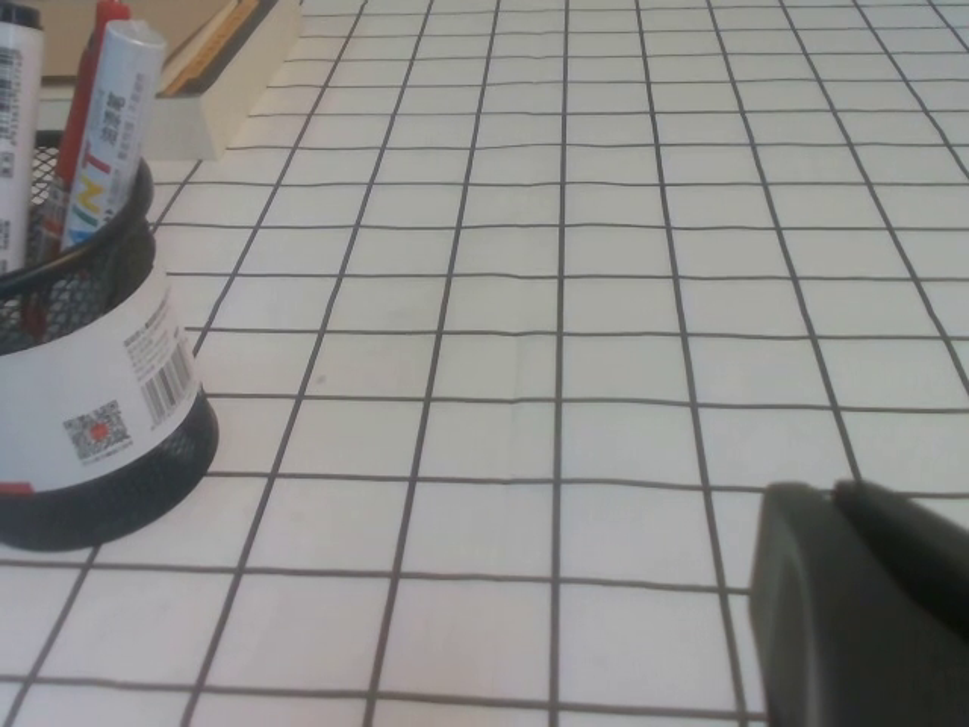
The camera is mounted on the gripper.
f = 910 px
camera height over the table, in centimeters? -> The camera is at 22.4cm.
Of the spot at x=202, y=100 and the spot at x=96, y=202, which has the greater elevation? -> The spot at x=96, y=202 is higher.
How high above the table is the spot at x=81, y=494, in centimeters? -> Its height is 2.3cm.
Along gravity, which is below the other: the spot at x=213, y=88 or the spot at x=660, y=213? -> It's the spot at x=660, y=213.
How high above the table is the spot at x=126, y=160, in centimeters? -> Its height is 11.0cm.
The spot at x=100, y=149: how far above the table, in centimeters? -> Its height is 11.4cm.
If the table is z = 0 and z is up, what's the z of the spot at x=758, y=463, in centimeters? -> Its height is 0.0cm.
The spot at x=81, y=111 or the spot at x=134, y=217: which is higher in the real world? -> It's the spot at x=81, y=111.
